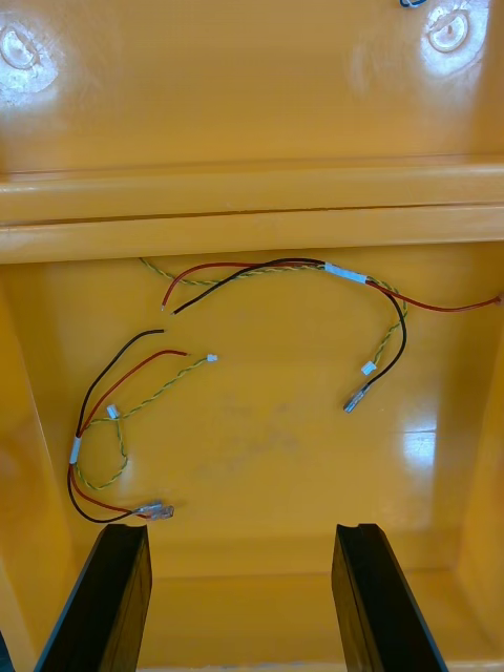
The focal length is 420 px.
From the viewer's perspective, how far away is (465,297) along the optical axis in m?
0.246

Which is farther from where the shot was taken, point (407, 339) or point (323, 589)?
point (323, 589)

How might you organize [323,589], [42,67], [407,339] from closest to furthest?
[42,67], [407,339], [323,589]

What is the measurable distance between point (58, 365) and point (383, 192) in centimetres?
21.0

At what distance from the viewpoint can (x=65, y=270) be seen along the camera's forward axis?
0.237 m

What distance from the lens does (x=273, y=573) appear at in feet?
1.076

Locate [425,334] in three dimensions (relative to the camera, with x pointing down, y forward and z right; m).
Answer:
(-0.001, 0.255, 0.113)

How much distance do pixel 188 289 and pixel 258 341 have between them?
0.053m

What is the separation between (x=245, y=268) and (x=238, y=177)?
79 mm

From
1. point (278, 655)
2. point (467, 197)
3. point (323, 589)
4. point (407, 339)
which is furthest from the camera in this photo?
point (323, 589)

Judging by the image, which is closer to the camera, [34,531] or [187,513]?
[34,531]

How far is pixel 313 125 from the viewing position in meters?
0.211

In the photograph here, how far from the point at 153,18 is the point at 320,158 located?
0.103 meters

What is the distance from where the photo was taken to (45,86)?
0.204 metres

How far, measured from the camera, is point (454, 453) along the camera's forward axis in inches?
11.36

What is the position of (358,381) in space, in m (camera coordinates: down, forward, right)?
(0.029, 0.266, 0.074)

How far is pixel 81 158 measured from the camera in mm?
216

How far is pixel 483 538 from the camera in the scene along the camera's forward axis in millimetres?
290

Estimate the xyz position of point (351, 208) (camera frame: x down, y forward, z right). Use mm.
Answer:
(-51, 167, 44)

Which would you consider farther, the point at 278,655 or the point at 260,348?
the point at 278,655

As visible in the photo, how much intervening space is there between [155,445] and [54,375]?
81 mm

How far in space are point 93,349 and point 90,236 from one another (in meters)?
0.103

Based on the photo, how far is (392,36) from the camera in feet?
0.646
